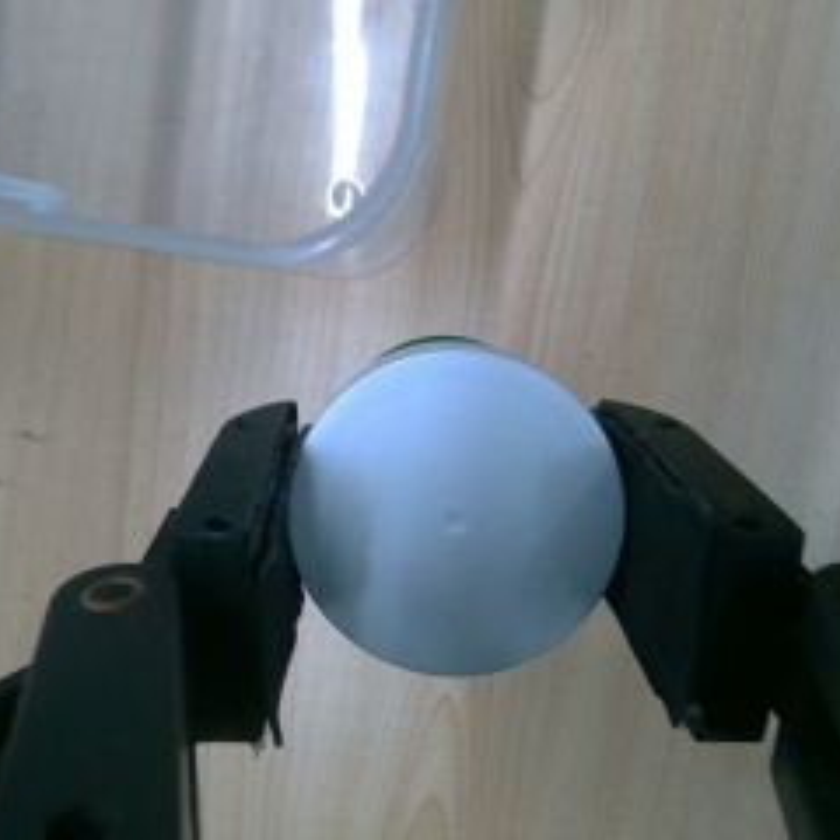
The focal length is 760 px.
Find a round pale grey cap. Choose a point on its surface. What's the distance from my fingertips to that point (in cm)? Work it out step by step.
Where the fingertips would meet: pixel (432, 470), depth ≈ 11.4 cm
Round pale grey cap: pixel (456, 495), depth ≈ 8.8 cm
Ahead = object depth - fingertip depth = 8.8 - 11.4 = -2.6 cm
Right of the fingertips ≈ 0.1 cm
Down from the fingertips ≈ 0.1 cm
Total distance = sqrt(ahead^2 + right^2 + down^2) = sqrt((-2.6)^2 + 0.1^2 + 0.1^2) = 2.6 cm
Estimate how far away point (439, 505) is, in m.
0.088
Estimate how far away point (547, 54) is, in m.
0.248
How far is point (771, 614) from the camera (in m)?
0.072
